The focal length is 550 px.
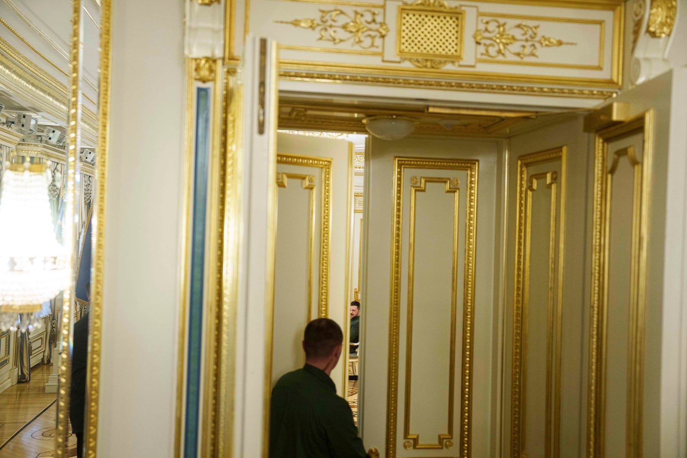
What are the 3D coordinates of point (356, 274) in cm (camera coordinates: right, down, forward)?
(19, 68, 832)

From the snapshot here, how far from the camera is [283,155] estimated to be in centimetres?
262

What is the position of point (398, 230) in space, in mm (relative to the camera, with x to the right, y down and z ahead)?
(279, 9, 2787)

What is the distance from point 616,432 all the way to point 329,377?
106 cm

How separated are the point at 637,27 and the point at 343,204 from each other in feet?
4.83

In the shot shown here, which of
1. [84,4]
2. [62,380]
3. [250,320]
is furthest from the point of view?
[84,4]

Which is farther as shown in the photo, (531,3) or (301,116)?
(301,116)

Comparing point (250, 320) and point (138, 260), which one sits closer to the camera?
point (250, 320)

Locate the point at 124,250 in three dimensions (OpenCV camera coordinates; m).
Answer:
(-0.74, 0.07, 1.86)

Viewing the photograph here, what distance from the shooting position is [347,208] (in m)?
2.81

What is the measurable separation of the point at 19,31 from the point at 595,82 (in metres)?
2.68

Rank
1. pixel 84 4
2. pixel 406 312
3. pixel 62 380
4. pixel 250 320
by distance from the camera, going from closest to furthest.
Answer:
pixel 250 320 < pixel 62 380 < pixel 84 4 < pixel 406 312

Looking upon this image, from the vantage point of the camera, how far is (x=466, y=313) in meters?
2.83

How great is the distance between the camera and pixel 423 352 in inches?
111

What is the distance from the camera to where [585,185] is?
6.48 feet

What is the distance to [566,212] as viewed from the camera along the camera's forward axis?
210cm

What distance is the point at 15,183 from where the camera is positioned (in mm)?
2217

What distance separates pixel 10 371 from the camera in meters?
3.15

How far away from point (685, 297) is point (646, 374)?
245mm

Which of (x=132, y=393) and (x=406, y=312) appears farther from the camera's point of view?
(x=406, y=312)

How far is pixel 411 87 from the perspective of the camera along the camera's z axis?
1968 millimetres

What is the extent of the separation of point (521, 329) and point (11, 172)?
2.26m

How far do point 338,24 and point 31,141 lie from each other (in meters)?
1.64
